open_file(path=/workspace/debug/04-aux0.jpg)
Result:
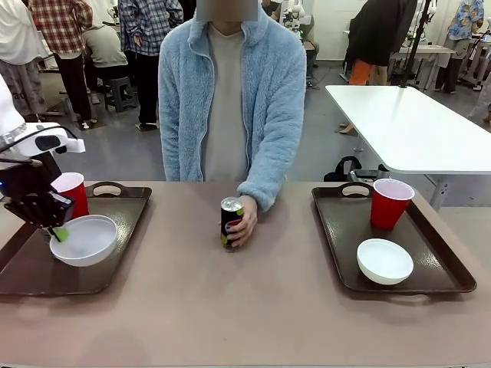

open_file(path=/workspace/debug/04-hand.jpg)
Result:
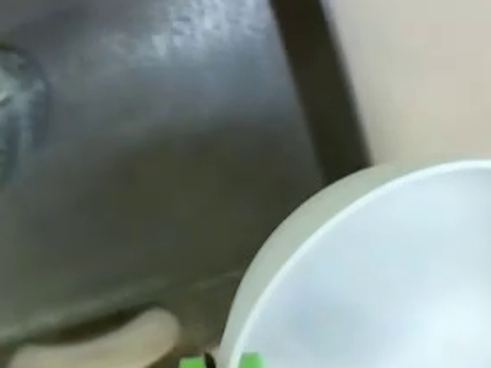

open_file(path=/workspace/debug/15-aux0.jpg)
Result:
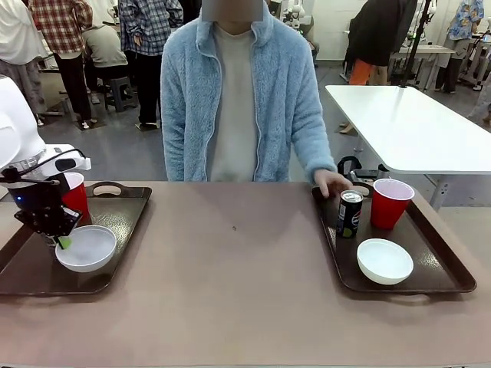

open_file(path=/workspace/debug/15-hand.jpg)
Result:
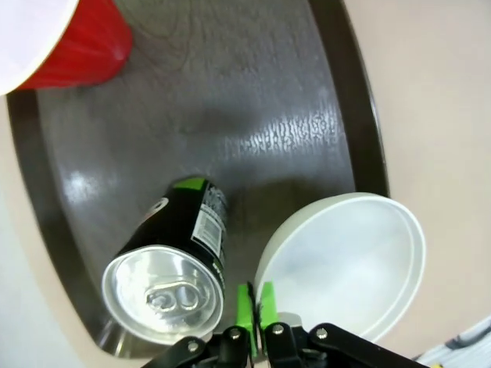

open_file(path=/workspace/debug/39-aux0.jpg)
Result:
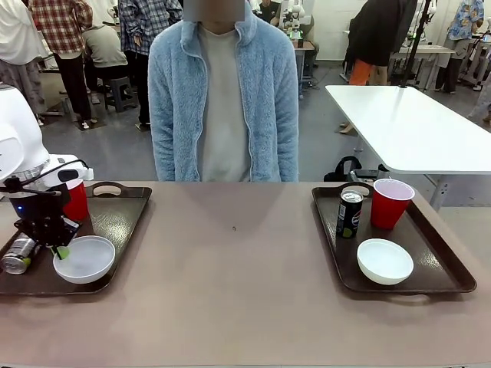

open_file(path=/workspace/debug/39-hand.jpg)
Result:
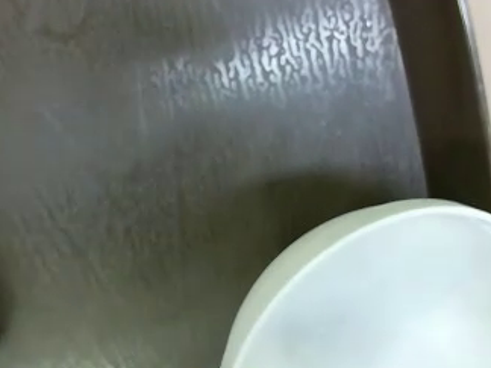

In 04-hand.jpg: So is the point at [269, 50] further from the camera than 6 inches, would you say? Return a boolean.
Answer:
true
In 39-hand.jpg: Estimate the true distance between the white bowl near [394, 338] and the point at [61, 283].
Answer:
5.0 inches
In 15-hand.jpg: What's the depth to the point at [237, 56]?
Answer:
7.9 inches
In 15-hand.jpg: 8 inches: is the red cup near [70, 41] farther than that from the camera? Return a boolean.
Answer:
false
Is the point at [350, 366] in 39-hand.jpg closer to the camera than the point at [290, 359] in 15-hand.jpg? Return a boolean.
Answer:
false
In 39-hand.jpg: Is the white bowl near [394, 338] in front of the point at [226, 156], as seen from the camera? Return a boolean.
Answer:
true
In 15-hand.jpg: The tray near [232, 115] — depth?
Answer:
8.2 inches
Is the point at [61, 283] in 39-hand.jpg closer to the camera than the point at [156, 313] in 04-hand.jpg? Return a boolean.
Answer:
true
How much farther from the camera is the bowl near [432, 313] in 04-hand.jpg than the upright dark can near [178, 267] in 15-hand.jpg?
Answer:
2.1 inches
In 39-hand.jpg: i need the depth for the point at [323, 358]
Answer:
6.7 inches
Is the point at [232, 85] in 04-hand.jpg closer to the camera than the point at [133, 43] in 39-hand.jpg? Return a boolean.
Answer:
false
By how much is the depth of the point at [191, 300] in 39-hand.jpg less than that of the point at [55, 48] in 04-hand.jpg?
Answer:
1.8 inches
